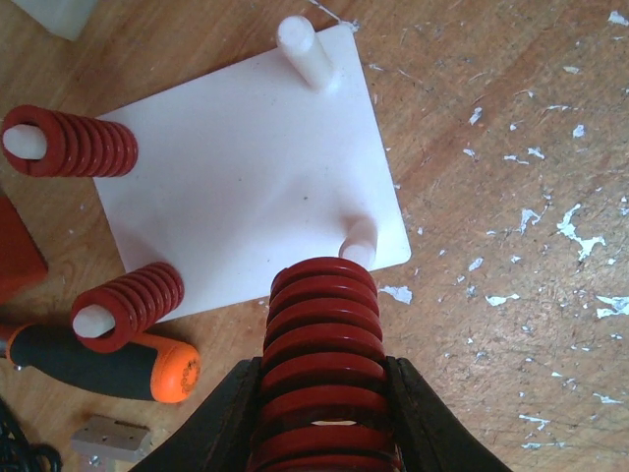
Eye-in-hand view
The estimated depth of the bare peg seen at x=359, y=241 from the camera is 14.5 cm.
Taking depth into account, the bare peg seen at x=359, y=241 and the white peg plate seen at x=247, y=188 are 8.3 cm apart.
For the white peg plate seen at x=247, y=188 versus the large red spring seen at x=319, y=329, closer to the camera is the large red spring.
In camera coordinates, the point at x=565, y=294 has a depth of 19.9 cm.
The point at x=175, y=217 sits 21.1 cm from the camera.
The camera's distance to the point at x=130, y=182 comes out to 21.2 cm.
